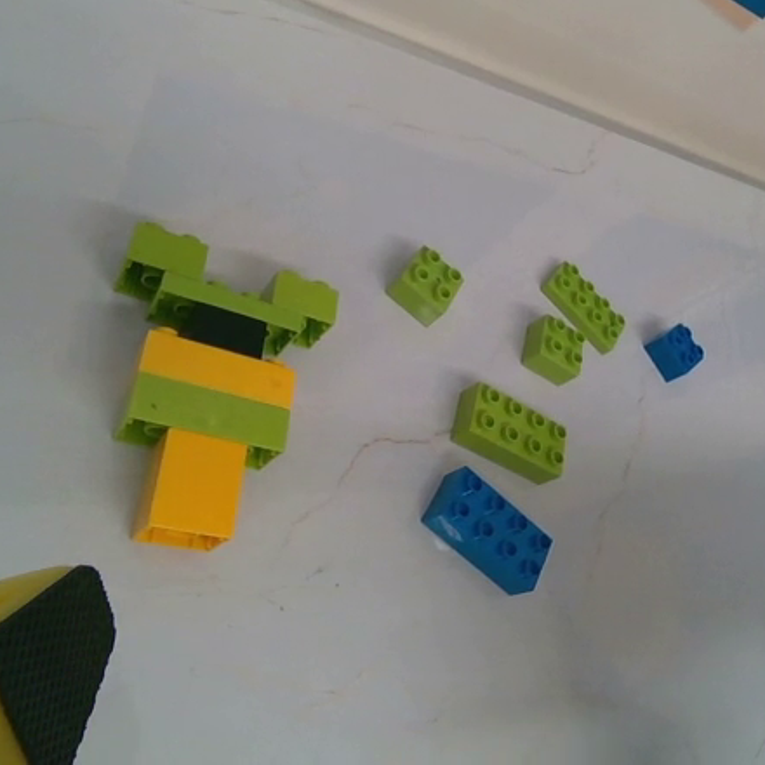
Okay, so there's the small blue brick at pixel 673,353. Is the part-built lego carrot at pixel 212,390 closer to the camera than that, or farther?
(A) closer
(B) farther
A
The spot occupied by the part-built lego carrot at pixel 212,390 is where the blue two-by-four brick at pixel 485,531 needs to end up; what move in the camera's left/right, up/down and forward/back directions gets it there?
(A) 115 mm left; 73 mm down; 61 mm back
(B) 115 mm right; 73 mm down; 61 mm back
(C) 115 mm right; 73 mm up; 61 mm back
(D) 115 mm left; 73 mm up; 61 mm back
D
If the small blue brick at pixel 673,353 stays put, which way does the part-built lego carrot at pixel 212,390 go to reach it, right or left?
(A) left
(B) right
B
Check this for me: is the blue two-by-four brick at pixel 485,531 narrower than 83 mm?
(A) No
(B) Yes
B
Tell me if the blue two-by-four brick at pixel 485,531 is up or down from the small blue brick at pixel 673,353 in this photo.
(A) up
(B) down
B
